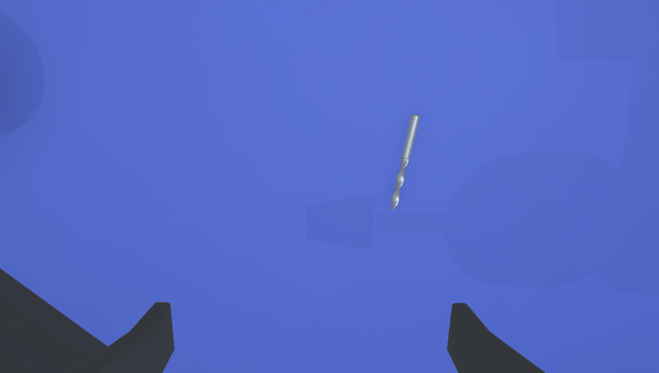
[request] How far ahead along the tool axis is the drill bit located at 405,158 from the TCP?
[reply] Around 10.4 centimeters forward.
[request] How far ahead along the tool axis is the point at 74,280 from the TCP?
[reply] Around 10.1 centimeters forward.
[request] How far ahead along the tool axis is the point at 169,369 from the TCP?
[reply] Around 10.2 centimeters forward.
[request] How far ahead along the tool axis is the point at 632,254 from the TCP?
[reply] Around 11.5 centimeters forward.
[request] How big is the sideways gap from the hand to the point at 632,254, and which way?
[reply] My estimate is 20.9 centimeters right.
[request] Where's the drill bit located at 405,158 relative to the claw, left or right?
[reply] Right, as far as I can tell.
